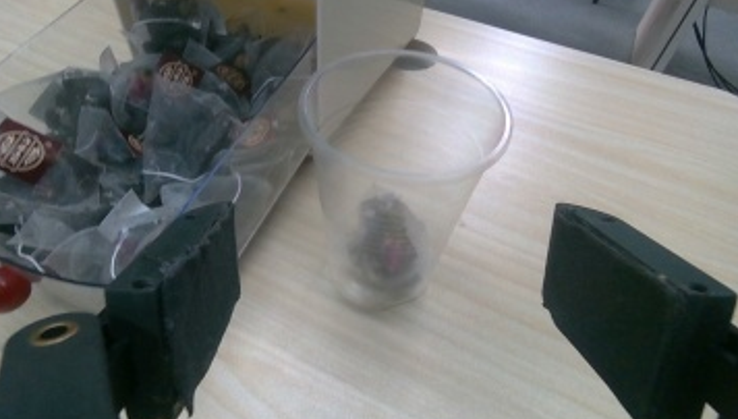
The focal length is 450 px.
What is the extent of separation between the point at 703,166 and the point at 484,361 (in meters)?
0.21

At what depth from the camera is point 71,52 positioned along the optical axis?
0.675 feet

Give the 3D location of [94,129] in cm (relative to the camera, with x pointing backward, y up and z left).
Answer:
(-19.8, 3.6, 12.5)

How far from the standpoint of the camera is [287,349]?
0.19m

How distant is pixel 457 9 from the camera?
1.85 m

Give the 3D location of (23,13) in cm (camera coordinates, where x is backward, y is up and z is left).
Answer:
(-34.7, 15.9, 28.1)

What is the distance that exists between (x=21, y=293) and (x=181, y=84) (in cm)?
10.6

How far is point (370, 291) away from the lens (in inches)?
7.62

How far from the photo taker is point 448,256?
227mm

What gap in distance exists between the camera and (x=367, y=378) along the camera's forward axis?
7.25 inches

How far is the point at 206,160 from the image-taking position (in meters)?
0.20

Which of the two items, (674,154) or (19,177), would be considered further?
(674,154)

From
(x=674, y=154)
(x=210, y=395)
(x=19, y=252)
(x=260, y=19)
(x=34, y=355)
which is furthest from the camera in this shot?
(x=674, y=154)

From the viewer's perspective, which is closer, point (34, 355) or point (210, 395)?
point (34, 355)

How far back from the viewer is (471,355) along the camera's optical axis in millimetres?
195

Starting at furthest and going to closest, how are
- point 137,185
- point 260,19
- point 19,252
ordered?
point 260,19, point 137,185, point 19,252

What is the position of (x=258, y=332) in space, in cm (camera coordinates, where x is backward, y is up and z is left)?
(-19.2, -5.3, 4.7)

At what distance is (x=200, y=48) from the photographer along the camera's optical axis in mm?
216

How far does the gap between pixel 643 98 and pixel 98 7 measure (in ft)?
1.18

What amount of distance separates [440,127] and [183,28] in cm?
13.7

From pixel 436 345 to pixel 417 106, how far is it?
101 millimetres

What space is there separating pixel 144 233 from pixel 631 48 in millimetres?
2032

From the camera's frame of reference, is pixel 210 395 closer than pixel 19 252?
No
